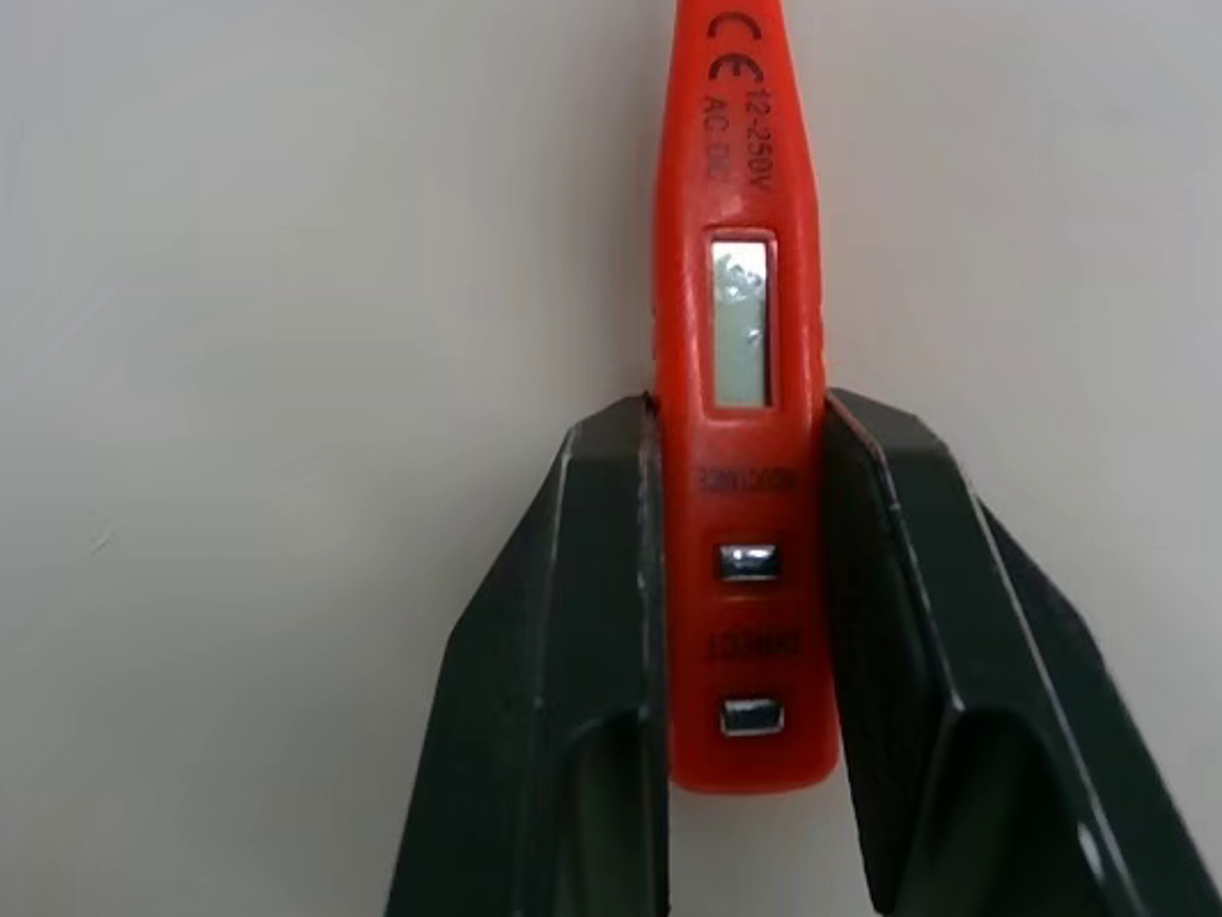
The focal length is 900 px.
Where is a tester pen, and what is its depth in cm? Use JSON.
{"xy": [739, 328], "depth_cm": 8.9}
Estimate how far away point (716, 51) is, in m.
0.091
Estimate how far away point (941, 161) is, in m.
0.110
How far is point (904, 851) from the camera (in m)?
0.065
